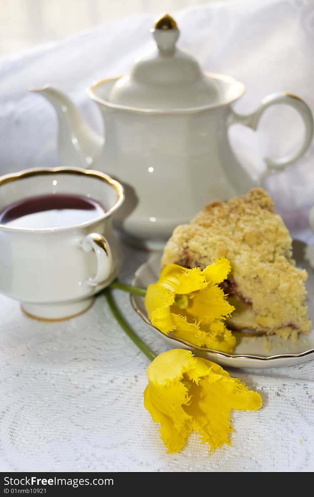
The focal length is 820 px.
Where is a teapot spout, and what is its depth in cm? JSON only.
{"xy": [72, 131], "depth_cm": 65.2}
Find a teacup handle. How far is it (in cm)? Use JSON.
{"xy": [101, 257], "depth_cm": 52.9}
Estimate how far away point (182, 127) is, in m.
0.592
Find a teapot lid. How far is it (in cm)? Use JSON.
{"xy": [165, 76], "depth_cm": 60.1}
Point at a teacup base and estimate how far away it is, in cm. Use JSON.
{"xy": [56, 309], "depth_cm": 56.7}
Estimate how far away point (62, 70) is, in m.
0.819
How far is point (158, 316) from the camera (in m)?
0.495
